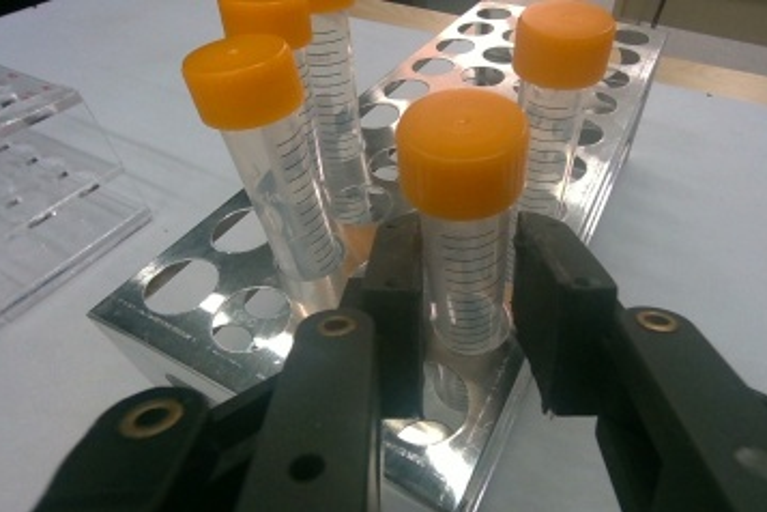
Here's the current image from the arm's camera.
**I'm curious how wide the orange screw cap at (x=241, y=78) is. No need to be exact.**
roughly 2cm

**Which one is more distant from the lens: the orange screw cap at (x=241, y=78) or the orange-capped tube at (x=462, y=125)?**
I'd go with the orange screw cap.

